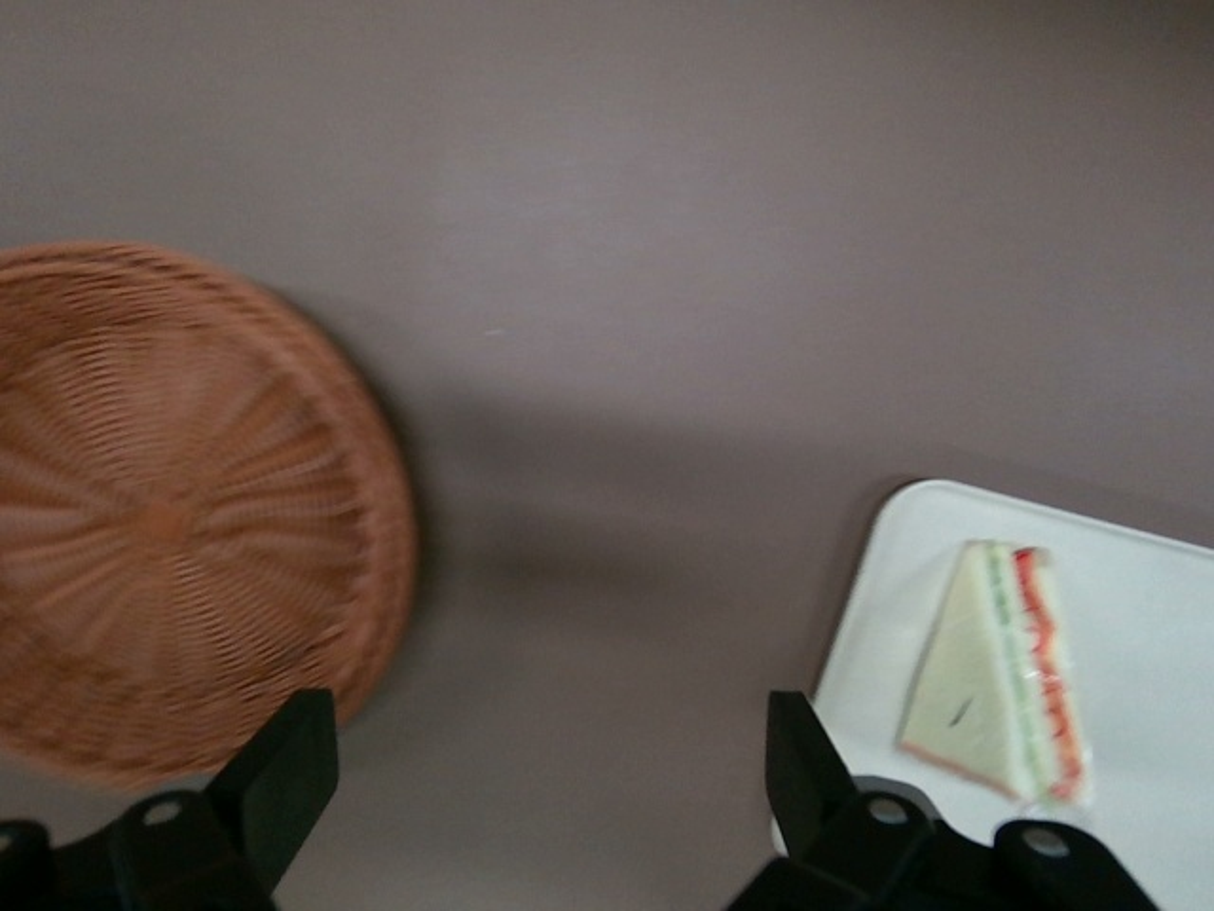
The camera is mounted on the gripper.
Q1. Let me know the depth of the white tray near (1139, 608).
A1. About 18 in

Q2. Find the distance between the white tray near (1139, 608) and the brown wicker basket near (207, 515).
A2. About 22 in

